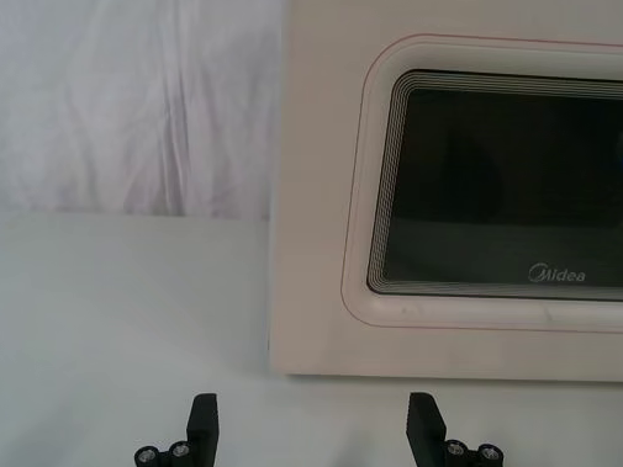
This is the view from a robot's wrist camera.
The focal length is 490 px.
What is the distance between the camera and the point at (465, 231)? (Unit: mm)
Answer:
280 mm
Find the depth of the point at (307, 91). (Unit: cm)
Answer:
23.3 cm
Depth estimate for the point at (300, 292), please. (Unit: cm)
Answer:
27.9 cm
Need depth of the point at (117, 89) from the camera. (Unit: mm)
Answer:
581 mm
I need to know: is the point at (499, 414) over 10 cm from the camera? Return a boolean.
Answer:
true
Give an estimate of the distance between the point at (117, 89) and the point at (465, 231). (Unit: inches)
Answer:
18.7 in
